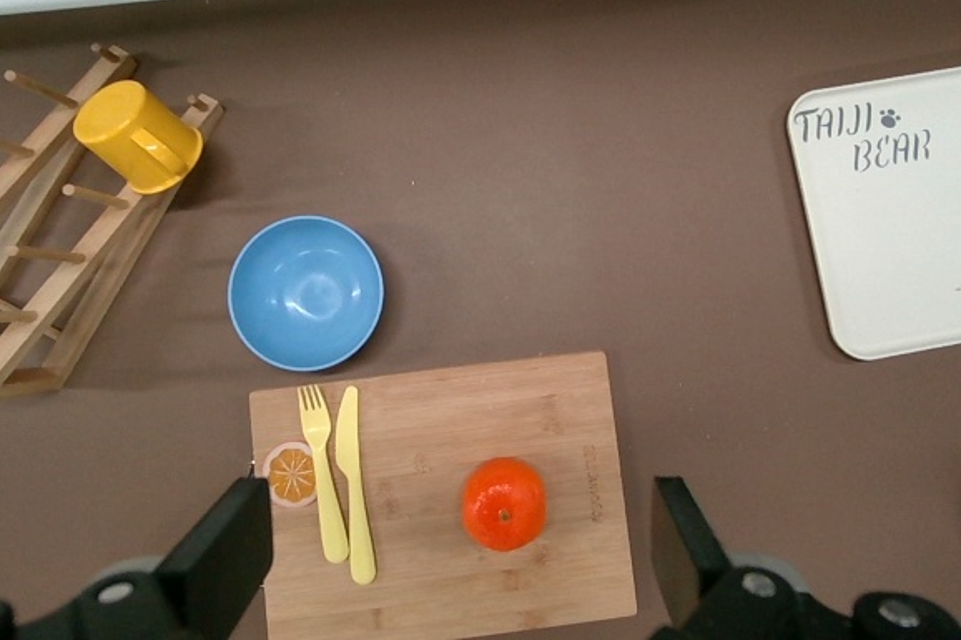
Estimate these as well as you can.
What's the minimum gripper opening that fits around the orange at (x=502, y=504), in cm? 6.9
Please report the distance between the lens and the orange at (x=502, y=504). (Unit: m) 0.527
